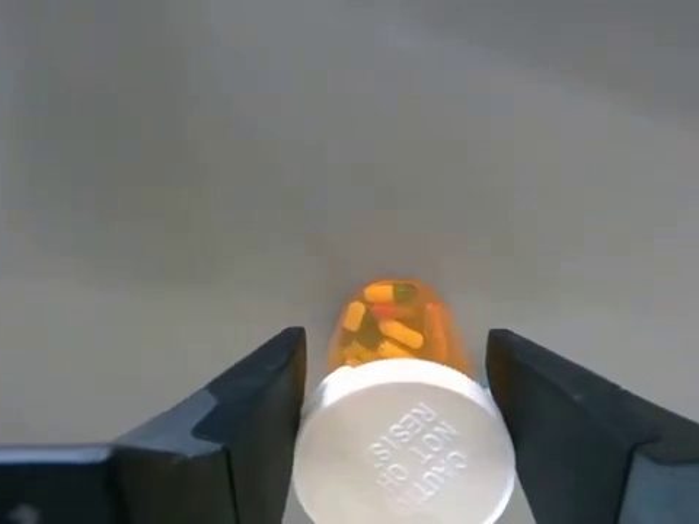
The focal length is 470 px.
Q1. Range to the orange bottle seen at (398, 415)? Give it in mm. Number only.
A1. 87

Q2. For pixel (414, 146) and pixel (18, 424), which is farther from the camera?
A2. pixel (18, 424)

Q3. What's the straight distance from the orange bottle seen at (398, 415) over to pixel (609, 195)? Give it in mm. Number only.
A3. 98

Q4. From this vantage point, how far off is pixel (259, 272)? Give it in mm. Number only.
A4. 155

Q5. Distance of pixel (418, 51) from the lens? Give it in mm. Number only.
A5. 131

